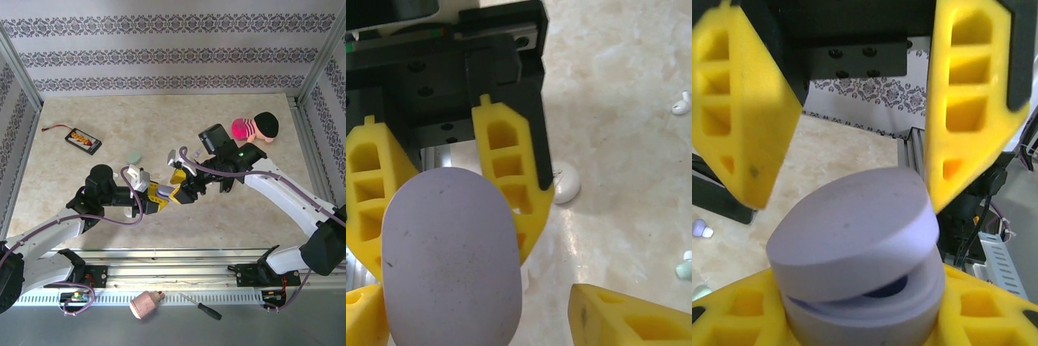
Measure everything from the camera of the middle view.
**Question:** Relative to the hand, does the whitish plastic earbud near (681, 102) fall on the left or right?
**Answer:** Right

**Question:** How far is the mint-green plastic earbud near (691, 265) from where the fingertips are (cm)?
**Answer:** 25.2 cm

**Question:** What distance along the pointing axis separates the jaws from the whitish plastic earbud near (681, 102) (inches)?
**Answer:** 10.6 in

